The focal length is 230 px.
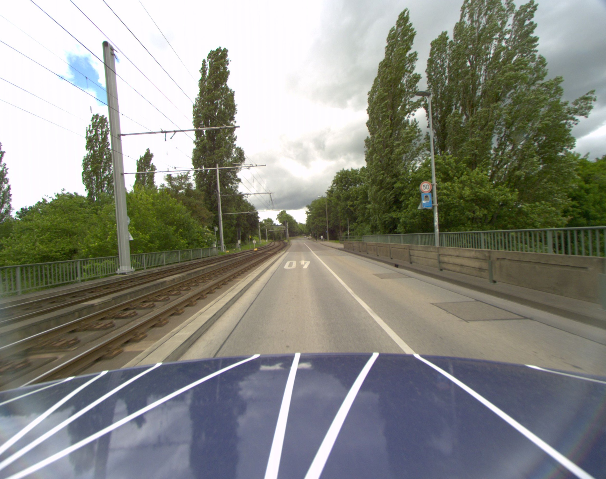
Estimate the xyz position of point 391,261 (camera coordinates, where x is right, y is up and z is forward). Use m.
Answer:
(4.56, -1.16, 12.05)

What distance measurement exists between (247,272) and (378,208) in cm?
2071

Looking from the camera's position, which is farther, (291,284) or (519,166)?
(519,166)

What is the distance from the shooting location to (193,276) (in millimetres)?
10693

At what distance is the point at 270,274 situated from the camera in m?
10.9

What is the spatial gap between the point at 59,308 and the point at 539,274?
40.0ft

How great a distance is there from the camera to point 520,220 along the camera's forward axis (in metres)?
19.3

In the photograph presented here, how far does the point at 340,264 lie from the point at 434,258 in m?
6.14

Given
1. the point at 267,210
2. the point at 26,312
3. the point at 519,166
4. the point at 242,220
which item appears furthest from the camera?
the point at 242,220

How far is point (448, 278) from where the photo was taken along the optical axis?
750cm

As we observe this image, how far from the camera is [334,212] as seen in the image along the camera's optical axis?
59704 mm

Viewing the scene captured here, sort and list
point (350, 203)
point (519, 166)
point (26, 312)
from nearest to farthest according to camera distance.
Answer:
point (26, 312), point (519, 166), point (350, 203)

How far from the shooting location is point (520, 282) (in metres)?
4.99

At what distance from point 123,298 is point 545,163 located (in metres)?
35.8

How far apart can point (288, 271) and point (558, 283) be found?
29.5 feet

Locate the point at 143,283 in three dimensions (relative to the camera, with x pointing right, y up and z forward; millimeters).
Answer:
(-7406, -2020, 10551)

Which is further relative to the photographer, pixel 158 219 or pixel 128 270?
pixel 158 219

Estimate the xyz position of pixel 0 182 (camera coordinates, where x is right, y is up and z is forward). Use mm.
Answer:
(-55938, 10611, 41327)

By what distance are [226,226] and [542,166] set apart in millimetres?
39756

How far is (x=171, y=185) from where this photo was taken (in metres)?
26.1

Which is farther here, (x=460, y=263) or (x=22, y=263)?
(x=22, y=263)

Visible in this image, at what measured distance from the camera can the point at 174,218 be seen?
18284 mm

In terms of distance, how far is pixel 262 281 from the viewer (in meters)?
8.90
